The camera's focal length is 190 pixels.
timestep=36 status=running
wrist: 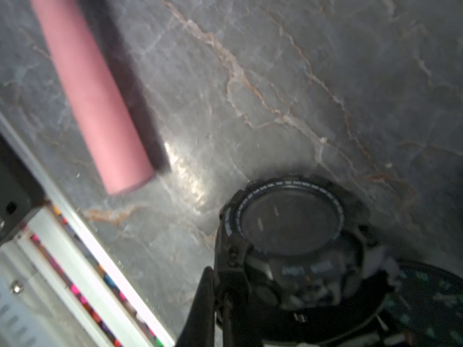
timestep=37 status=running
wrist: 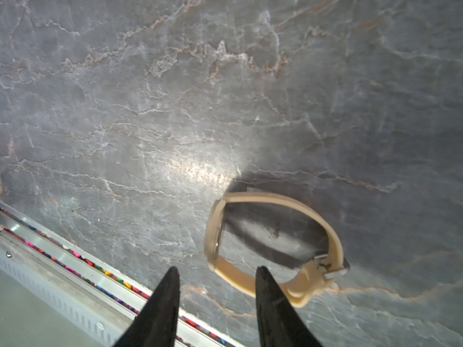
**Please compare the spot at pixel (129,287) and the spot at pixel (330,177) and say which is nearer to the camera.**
spot at pixel (330,177)

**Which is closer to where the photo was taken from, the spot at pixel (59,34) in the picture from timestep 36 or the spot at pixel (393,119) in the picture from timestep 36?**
spot at pixel (59,34) in the picture from timestep 36

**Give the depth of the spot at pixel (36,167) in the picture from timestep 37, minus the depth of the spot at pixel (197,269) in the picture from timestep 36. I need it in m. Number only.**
0.062

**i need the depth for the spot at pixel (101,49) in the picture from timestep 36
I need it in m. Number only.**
0.104

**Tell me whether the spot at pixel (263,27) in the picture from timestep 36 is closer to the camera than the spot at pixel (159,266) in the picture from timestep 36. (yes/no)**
yes

